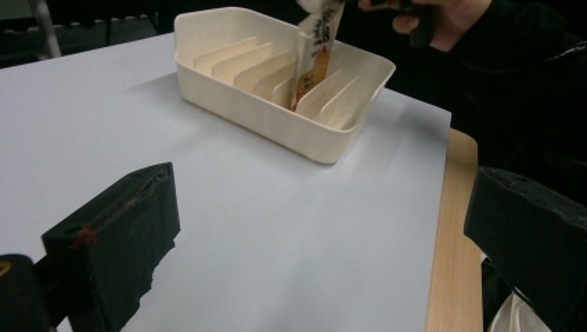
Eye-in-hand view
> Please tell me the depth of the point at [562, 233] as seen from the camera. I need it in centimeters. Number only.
6
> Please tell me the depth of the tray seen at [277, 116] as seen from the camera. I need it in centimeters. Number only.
31
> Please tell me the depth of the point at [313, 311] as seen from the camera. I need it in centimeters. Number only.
20
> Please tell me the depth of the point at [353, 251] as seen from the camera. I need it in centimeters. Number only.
25
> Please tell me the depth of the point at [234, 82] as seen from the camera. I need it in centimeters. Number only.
32
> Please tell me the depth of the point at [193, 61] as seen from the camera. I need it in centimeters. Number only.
33
